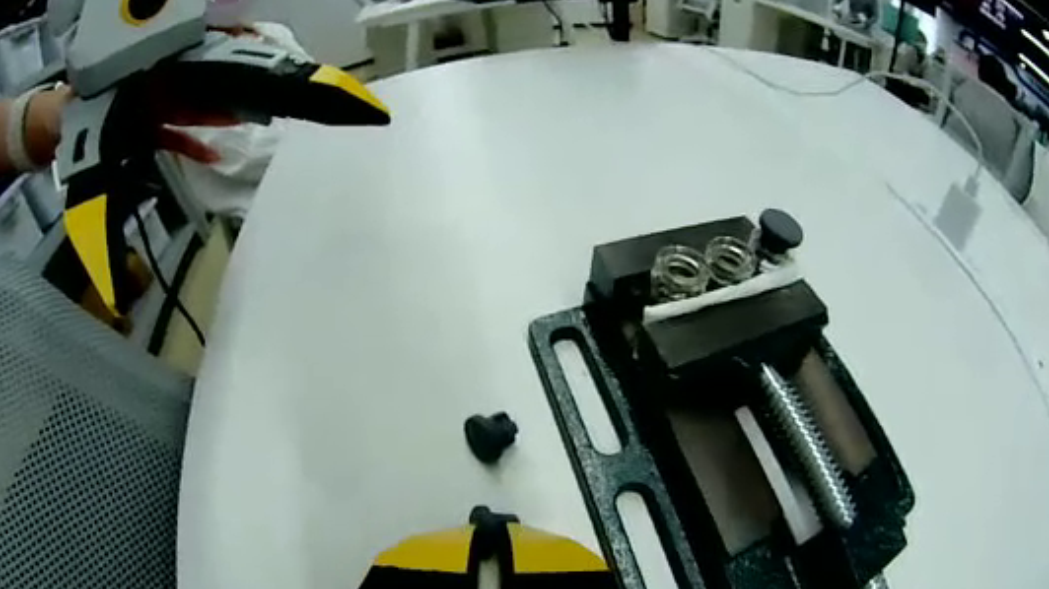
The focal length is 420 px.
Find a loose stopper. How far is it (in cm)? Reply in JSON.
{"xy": [489, 436], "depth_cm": 14.2}
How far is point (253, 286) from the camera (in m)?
0.239
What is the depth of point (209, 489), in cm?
15.1
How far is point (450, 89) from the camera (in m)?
0.420
